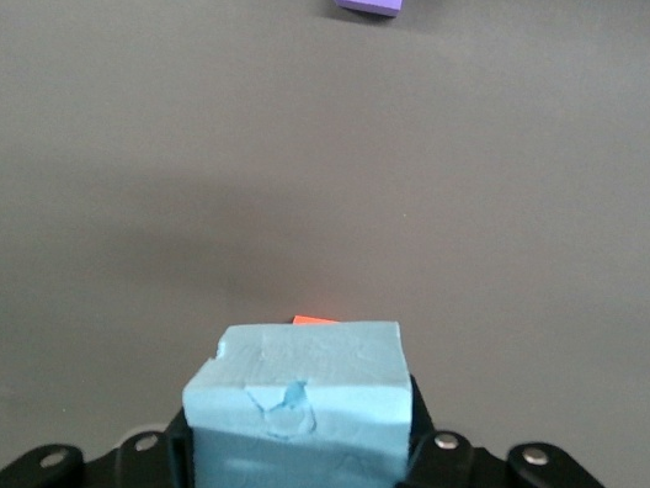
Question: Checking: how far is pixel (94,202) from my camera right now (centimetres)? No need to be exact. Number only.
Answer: 57

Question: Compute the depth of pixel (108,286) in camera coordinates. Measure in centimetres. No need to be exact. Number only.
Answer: 61

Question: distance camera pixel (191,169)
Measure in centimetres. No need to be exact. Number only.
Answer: 55

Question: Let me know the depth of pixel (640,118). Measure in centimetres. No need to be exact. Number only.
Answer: 48

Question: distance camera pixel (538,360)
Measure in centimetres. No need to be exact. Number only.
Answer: 58

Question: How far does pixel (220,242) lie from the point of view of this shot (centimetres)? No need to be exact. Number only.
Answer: 57

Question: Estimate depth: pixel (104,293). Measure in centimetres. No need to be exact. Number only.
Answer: 61

